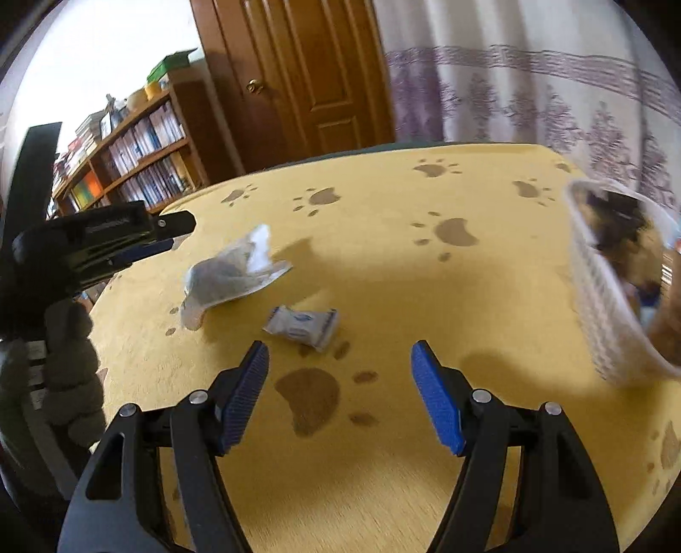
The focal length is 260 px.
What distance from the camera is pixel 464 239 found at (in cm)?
21.3

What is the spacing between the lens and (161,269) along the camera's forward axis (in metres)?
0.30

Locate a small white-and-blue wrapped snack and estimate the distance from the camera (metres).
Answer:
(302,326), 0.166 metres

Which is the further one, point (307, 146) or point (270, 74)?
point (307, 146)

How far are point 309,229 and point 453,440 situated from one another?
24.0 cm

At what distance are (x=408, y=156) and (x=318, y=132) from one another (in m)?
0.90

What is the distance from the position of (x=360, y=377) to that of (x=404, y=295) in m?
0.07

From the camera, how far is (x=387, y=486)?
10.1cm

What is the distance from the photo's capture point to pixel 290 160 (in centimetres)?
119.2

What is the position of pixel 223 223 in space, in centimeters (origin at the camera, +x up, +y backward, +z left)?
(7.6, -33.2, 15.9)

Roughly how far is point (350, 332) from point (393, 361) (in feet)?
0.12

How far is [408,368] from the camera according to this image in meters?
0.15

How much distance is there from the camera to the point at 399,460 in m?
0.11

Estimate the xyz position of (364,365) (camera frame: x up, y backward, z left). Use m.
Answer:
(-0.054, -0.156, -0.016)

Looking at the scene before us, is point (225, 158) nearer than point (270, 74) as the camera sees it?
No

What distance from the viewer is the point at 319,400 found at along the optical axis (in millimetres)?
145

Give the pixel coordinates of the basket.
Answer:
[596, 306]

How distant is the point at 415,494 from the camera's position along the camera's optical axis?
95 millimetres

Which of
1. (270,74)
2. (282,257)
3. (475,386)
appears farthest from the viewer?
(270,74)
